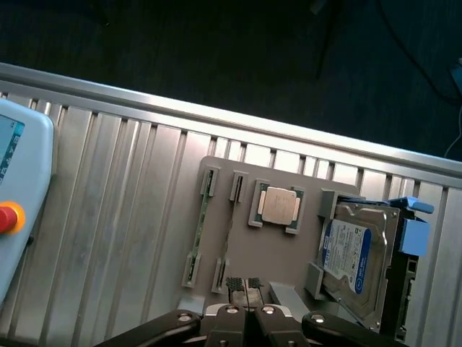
Tell me if the square silver processor located at [278, 202] is wider than 3.3 cm. Reply YES or NO.
YES
How far is the square silver processor located at [278, 202] from where the picture was taken in centimetres?
35.0
If I'm looking through this camera, how far away is the hard drive located at [355, 253] in centimetres?
26.7
